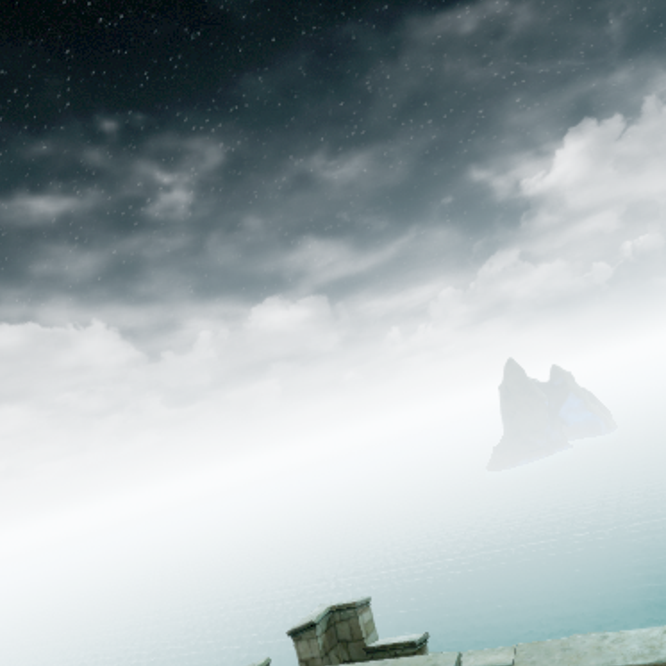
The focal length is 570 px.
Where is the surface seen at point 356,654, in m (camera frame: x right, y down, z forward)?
(0.48, 6.12, 12.15)

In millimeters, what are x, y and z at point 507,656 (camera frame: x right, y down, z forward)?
(3155, 5638, 11070)

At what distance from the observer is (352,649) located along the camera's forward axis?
12.2 meters

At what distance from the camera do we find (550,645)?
7636mm

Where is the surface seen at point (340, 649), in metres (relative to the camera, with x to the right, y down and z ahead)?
(0.17, 6.11, 12.32)

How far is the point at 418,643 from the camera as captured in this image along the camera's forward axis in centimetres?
1168

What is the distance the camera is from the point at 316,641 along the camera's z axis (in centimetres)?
1187

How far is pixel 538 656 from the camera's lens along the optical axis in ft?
24.7

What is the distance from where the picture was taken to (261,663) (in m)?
10.4

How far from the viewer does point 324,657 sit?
1184 cm

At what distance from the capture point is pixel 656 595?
85.0 meters

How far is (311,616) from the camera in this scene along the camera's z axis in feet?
40.3
